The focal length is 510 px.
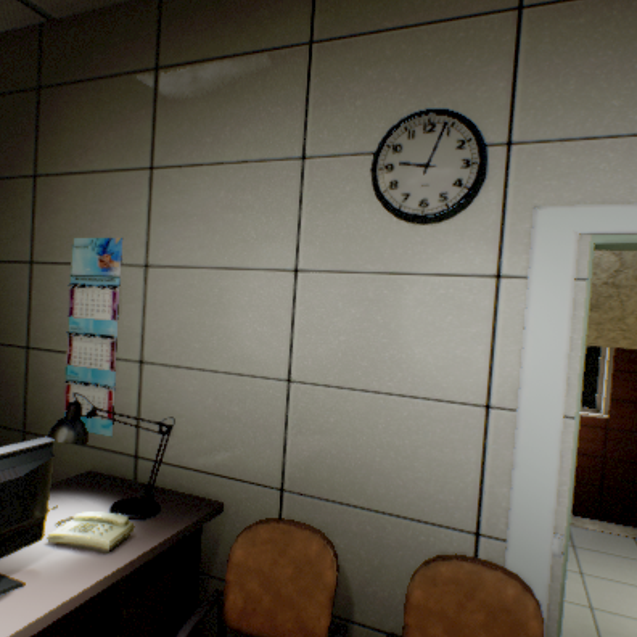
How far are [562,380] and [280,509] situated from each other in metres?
1.26

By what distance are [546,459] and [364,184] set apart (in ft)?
4.12

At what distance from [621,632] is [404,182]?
9.78 ft

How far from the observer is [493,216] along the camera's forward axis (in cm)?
200

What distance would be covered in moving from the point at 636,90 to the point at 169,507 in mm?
2366

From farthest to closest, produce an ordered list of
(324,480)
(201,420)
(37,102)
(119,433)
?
(37,102), (119,433), (201,420), (324,480)

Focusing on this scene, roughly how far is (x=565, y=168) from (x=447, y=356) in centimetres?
78

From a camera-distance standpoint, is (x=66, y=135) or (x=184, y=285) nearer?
(x=184, y=285)

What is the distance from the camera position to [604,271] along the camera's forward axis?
5.94 metres

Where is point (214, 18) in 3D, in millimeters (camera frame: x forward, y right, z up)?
(2420, -495, 1402)

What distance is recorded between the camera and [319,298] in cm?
223

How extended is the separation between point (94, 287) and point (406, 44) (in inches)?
73.2

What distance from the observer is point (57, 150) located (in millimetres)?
2748

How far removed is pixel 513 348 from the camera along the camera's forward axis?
1.97 metres

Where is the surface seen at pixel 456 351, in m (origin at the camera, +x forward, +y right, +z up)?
(2.04, 0.52, -0.13)

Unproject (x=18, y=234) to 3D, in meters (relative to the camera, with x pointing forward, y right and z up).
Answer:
(2.84, -1.74, 0.49)

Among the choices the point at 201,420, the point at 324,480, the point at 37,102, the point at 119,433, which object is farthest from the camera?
the point at 37,102

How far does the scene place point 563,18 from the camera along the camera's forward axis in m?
1.94

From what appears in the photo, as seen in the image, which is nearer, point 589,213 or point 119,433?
point 589,213

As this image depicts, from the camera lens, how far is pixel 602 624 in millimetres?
3207

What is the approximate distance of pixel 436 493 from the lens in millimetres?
2052

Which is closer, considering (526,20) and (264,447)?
(526,20)

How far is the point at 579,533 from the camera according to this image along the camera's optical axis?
4635 millimetres
